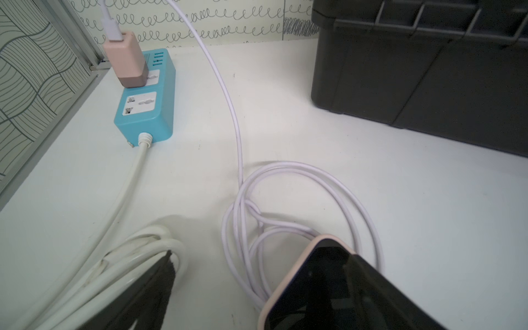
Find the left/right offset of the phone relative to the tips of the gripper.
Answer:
With respect to the gripper tips, the lateral displacement of the phone is 0.040 m right.
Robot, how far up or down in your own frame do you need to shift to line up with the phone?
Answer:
For the arm to point straight at the phone, its up/down shift in the gripper's own frame is 0.019 m down.
